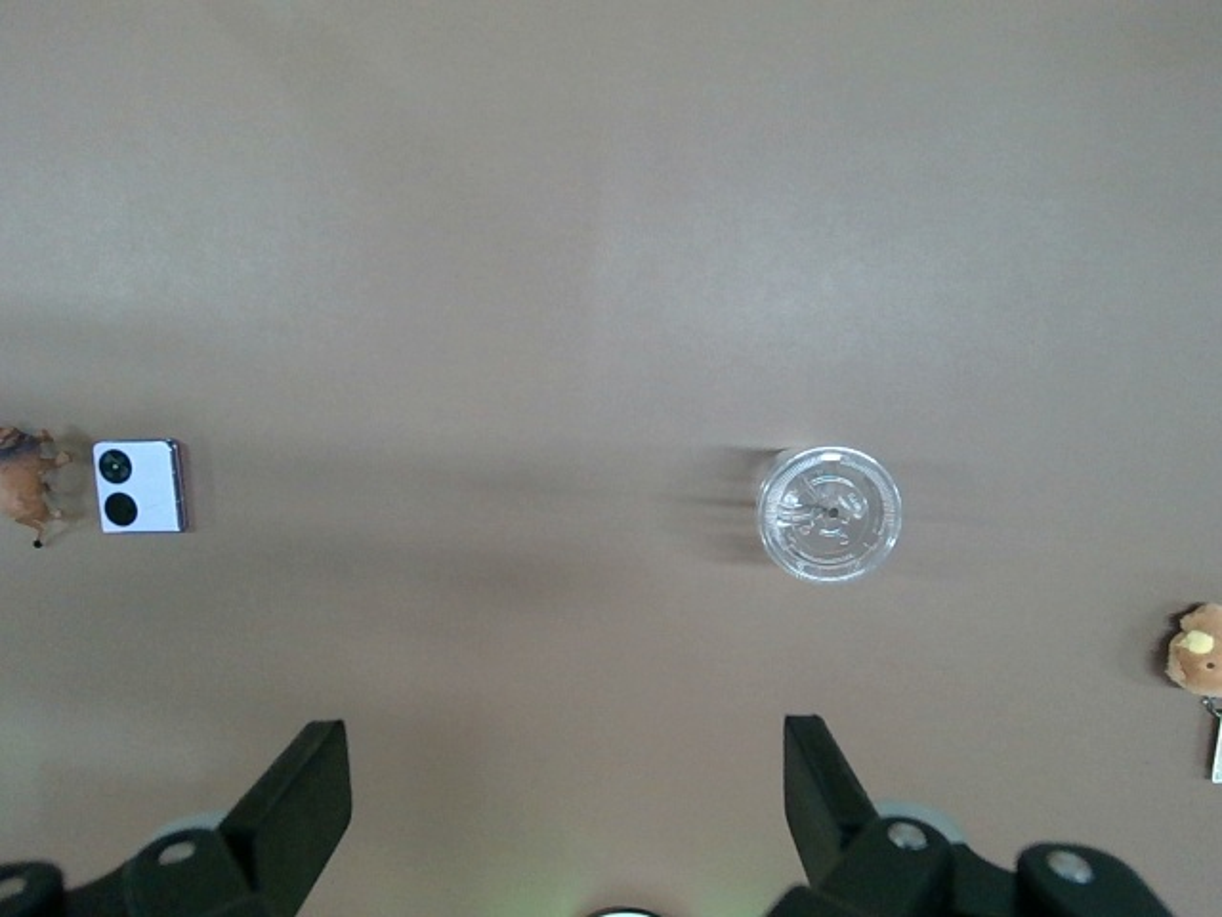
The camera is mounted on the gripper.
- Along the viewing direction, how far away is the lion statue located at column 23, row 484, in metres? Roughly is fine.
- About 0.67 metres.
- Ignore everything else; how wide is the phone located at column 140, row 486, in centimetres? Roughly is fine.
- About 8 centimetres.
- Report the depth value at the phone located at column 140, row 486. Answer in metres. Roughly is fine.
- About 0.67 metres.
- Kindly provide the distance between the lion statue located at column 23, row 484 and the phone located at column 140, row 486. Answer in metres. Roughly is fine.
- About 0.11 metres.
